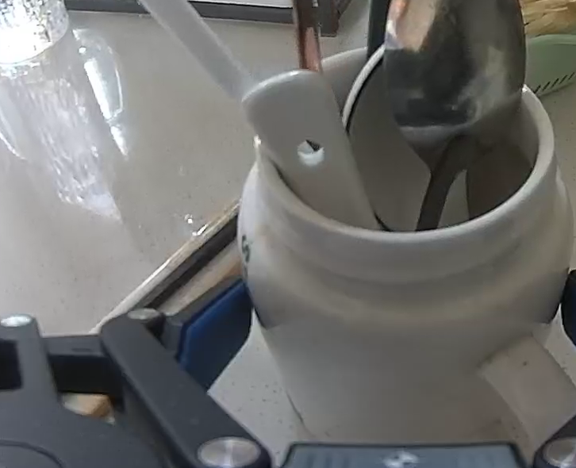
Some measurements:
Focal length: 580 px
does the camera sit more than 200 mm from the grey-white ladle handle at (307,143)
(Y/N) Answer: N
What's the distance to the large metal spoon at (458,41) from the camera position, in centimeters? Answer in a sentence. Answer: From where the picture was taken, the large metal spoon at (458,41) is about 9.6 cm away.
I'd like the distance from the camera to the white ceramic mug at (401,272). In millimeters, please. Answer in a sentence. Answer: The distance between the lens and the white ceramic mug at (401,272) is 96 mm.
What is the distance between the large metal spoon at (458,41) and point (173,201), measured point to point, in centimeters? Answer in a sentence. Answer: The estimated distance from point (173,201) to the large metal spoon at (458,41) is 22.4 cm.
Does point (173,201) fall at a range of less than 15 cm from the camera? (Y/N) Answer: N
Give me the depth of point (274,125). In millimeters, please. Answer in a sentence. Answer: The camera is separated from point (274,125) by 98 mm.
